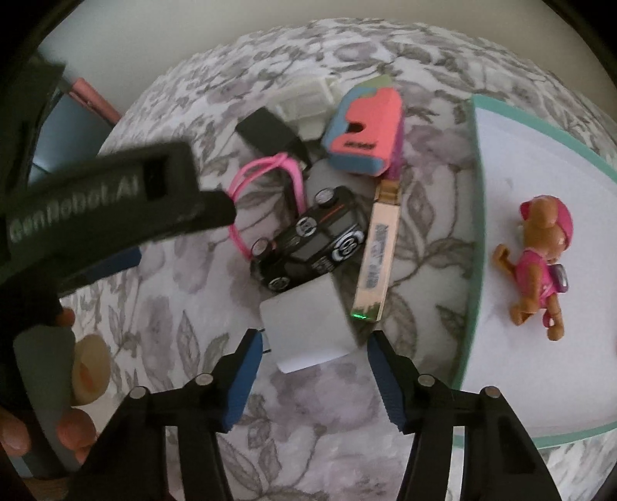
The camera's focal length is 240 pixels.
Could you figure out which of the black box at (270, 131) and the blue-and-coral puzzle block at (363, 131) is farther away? the black box
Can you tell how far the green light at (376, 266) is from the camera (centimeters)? about 11.5 centimeters
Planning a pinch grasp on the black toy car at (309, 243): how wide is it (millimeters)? about 31 millimeters
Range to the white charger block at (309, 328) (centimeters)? about 11.0 centimeters
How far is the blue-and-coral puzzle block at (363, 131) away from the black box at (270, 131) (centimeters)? about 6.2 centimeters
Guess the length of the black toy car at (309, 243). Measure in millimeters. about 65 millimeters
